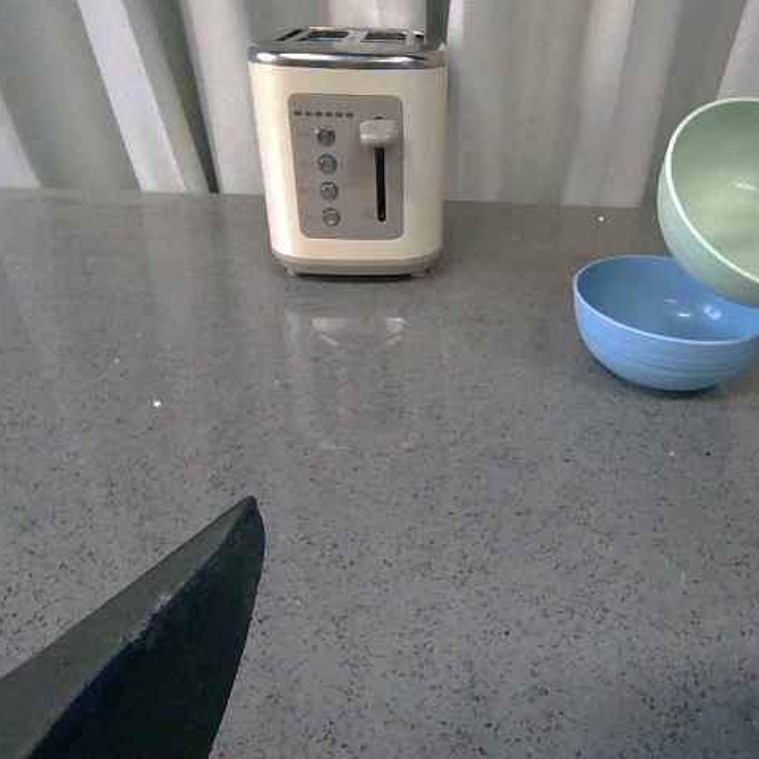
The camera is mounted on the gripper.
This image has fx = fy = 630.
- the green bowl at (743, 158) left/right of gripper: Right.
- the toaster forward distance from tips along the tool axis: 16.9 inches.
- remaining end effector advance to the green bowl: 14.2 inches.
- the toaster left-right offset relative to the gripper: 3.5 inches left.
